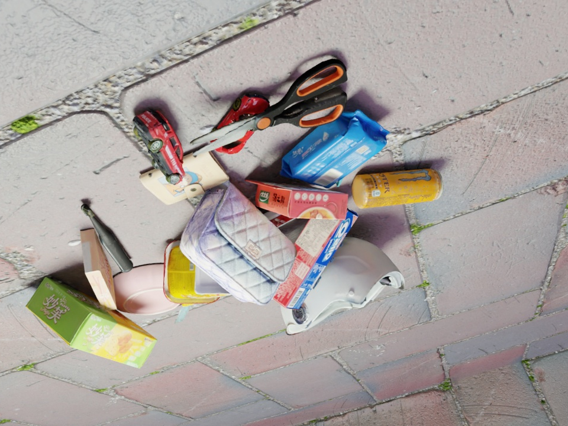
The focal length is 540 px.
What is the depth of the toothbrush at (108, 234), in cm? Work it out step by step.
Edges: (82, 203), (130, 270)
Actual span across the view ≈ 14.1 cm
Span in the image = √((130 − 82)² + (270 − 203)²) = 82 px
Depth = focal length × actual span / span in the image = 540 × 14.1 / 82 = 92.9 cm
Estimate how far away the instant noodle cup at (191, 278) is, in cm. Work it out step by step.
Edges: (167, 245), (219, 299)
Actual span across the view ≈ 13.2 cm
Span in the image = √((219 − 167)² + (299 − 245)²) = 75 px
Depth = focal length × actual span / span in the image = 540 × 13.2 / 75 = 95.0 cm
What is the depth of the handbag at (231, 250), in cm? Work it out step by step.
Edges: (195, 208), (284, 280)
Actual span across the view ≈ 18.7 cm
Span in the image = √((284 − 195)² + (280 − 208)²) = 114 px
Depth = focal length × actual span / span in the image = 540 × 18.7 / 114 = 88.6 cm
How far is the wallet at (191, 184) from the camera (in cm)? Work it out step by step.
Edges: (150, 192), (220, 164)
Actual span across the view ≈ 11.5 cm
Span in the image = √((220 − 150)² + (192 − 164)²) = 75 px
Depth = focal length × actual span / span in the image = 540 × 11.5 / 75 = 82.8 cm
